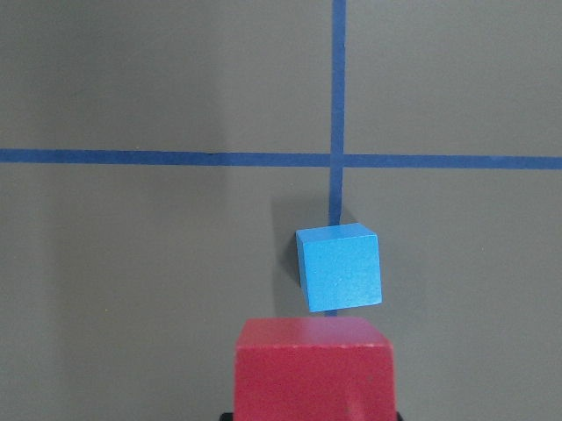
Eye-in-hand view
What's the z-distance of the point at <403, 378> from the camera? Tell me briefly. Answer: The distance from the camera to the point at <403, 378> is 34 centimetres.
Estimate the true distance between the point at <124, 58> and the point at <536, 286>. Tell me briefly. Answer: Straight-line distance, the point at <124, 58> to the point at <536, 286>: 37 centimetres.
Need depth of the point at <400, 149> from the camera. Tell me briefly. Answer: Relative to the camera, the point at <400, 149> sits at a depth of 31 centimetres.
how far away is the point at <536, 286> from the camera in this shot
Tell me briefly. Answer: From where the picture was taken, the point at <536, 286> is about 33 centimetres away.
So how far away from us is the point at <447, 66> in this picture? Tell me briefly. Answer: In this image, the depth of the point at <447, 66> is roughly 31 centimetres.
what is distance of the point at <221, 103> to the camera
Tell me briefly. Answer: From where the picture was taken, the point at <221, 103> is about 30 centimetres away.
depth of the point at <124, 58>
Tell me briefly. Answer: The camera sees the point at <124, 58> at a depth of 29 centimetres.
